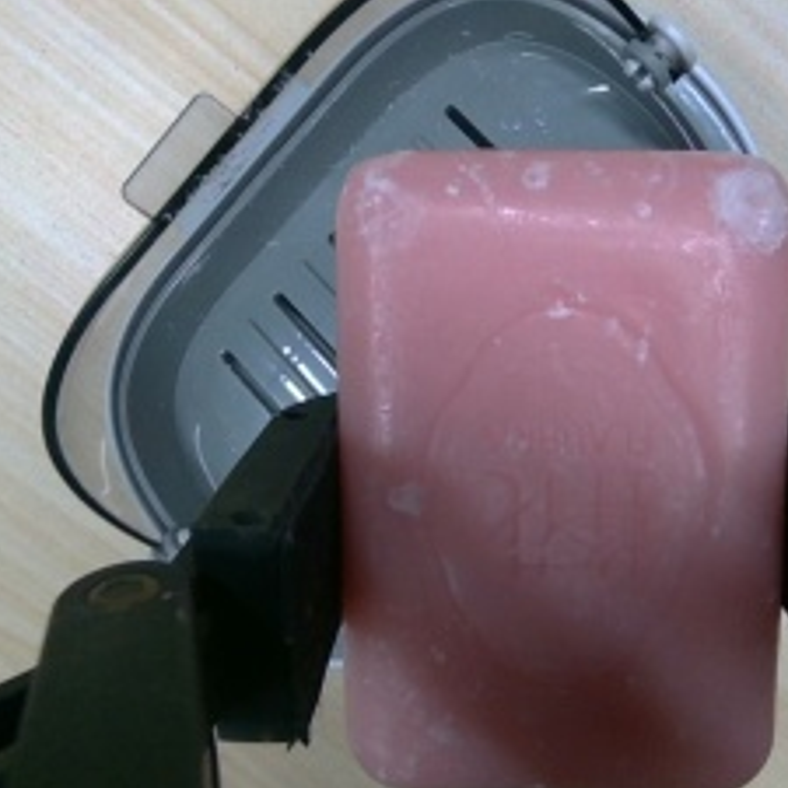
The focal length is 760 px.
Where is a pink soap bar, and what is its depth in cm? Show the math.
Position in the image: (569, 278)
Endpoints: (344, 470), (782, 476)
Size in the image = sqrt((782 - 344)**2 + (476 - 470)**2) = 438 px
Real size ~ 4.8 cm
Depth = focal length * real size / size in the image = 760 * 4.8 / 438 = 8.3 cm
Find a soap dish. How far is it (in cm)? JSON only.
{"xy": [523, 64], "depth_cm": 14.3}
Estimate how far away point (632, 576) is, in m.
0.083
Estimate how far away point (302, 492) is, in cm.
7.8
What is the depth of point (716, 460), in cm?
8.2
